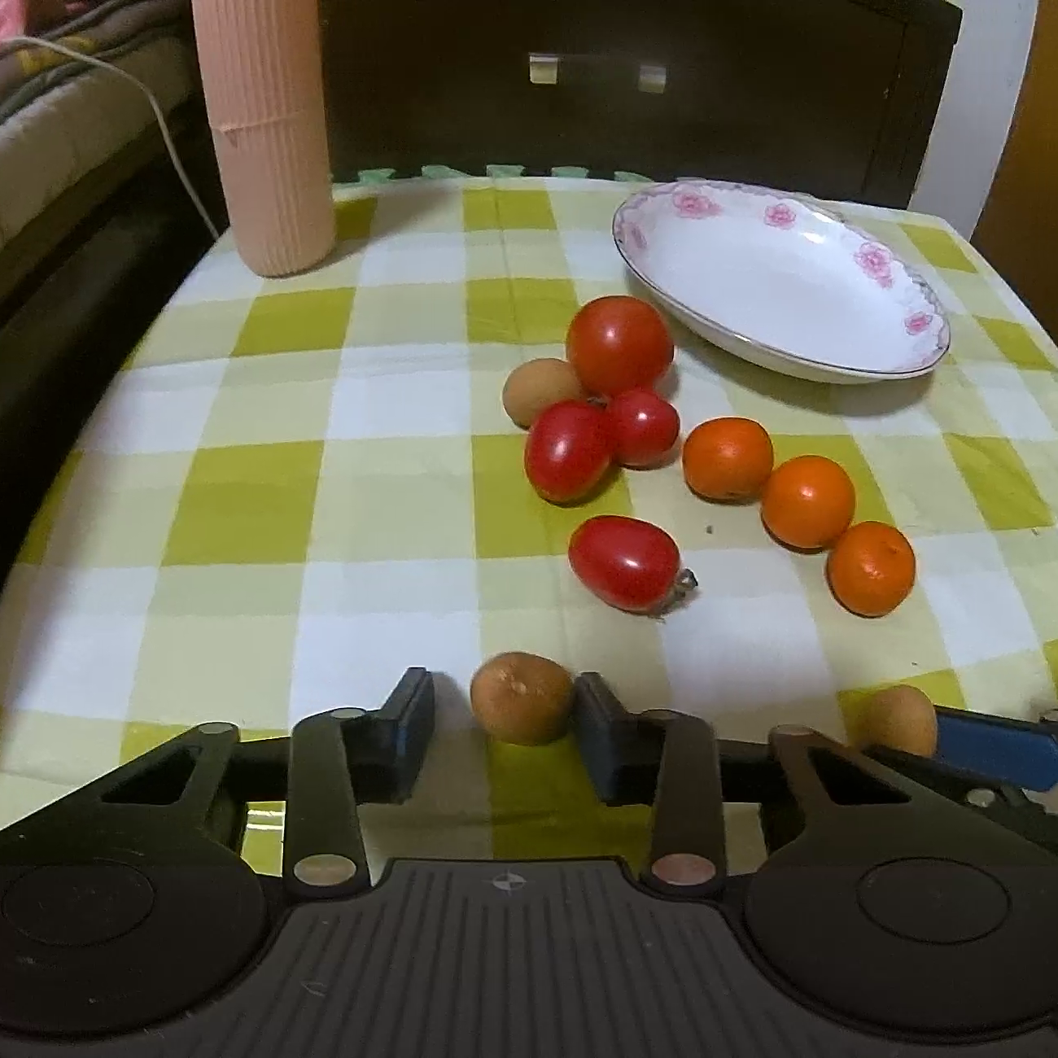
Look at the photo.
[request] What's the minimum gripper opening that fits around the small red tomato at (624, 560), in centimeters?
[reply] 2.8 cm
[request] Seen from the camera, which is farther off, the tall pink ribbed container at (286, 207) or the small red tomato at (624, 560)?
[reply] the tall pink ribbed container
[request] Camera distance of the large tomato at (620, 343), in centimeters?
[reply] 21.6 cm
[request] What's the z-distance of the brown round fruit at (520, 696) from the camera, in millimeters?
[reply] 150 mm
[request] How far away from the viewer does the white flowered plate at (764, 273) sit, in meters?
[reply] 0.296 m
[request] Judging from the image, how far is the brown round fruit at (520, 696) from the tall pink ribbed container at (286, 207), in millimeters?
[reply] 264 mm
